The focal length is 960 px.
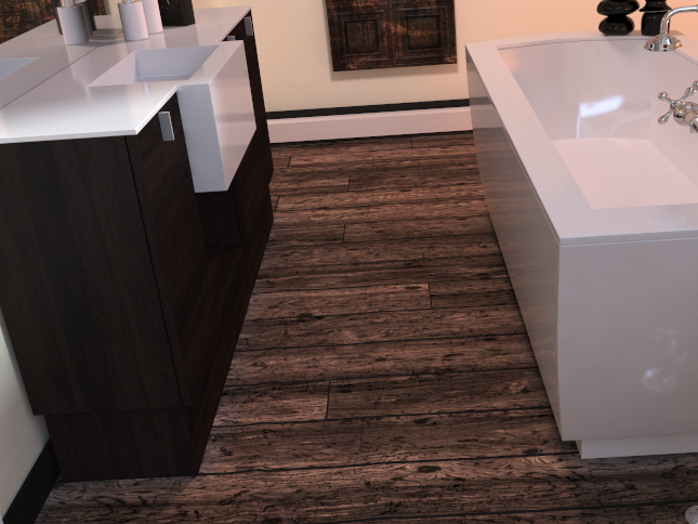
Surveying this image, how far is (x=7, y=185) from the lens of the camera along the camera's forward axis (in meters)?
1.95

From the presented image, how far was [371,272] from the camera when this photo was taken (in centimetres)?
334

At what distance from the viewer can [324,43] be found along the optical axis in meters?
5.00

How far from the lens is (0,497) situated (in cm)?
205

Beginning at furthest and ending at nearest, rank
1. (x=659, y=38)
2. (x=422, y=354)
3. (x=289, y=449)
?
(x=422, y=354)
(x=289, y=449)
(x=659, y=38)

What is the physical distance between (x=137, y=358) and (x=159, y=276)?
0.22 metres

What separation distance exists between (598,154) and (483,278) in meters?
0.67

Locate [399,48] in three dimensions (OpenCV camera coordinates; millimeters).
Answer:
(263, -1100, 4938)

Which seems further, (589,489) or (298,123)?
(298,123)

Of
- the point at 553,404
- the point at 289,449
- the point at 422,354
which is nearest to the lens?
the point at 553,404

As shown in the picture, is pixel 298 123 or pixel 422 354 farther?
pixel 298 123

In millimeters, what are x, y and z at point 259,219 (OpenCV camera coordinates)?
(-328, -157, 3536)

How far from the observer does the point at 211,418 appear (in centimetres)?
248

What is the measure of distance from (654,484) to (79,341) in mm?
1304

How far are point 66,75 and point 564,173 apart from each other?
4.28ft

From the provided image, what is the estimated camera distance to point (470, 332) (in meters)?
2.85

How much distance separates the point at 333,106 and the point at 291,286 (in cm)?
208

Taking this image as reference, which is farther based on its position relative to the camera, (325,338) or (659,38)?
(325,338)

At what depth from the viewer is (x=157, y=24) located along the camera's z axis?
3081 mm

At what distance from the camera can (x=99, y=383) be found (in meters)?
2.16

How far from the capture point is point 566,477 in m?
2.15

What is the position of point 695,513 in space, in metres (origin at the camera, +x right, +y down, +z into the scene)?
(0.73, 0.53, 1.98)

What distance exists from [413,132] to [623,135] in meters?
1.53
